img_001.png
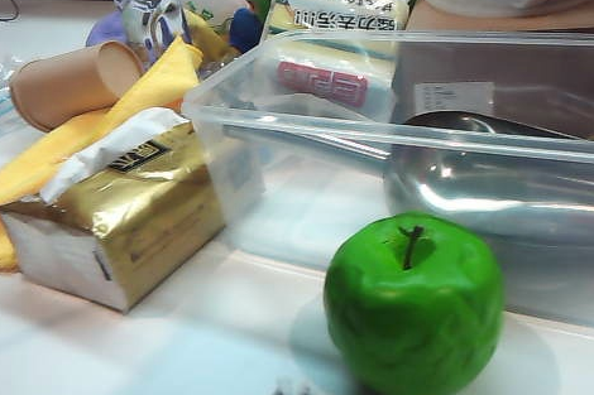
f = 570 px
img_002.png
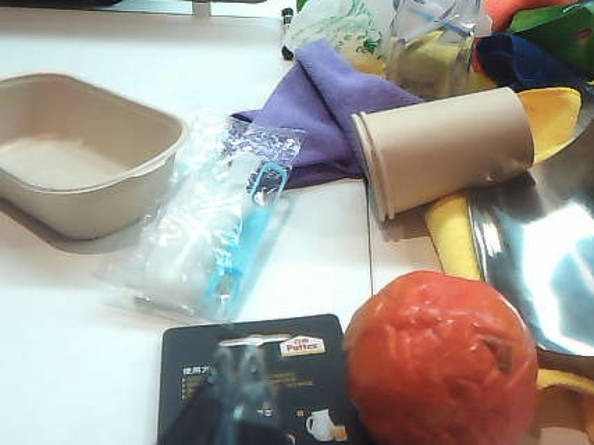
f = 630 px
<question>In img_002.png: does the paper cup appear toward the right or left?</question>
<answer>Right.</answer>
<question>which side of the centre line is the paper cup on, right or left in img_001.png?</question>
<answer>Left.</answer>
